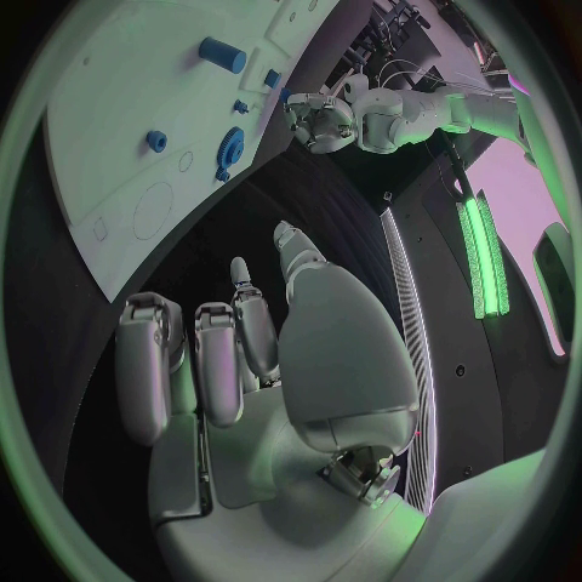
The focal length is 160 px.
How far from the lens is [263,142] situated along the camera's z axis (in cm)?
37.8

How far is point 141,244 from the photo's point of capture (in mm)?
157

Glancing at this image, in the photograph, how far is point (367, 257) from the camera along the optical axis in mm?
1521

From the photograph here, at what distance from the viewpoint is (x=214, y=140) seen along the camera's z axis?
179 mm

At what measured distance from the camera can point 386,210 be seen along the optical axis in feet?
8.928

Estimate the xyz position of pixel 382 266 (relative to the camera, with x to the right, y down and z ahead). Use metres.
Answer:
(1.187, -0.242, 1.810)

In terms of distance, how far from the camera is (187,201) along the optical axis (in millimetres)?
211

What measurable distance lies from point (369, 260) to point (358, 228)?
1.010ft

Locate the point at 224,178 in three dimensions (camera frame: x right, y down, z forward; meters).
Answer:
(-0.108, -0.158, 0.251)

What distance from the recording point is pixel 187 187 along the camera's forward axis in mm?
191

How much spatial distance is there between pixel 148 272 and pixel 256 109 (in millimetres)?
292

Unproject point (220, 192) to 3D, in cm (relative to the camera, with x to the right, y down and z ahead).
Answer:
(-15.7, -18.7, 34.2)

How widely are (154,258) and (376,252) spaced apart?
2.088m

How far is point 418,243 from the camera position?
1.852 meters

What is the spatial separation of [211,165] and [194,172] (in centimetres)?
4.1

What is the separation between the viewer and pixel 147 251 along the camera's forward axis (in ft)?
0.580

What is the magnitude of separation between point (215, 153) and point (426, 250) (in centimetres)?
251.5

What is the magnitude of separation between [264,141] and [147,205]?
36.6 cm
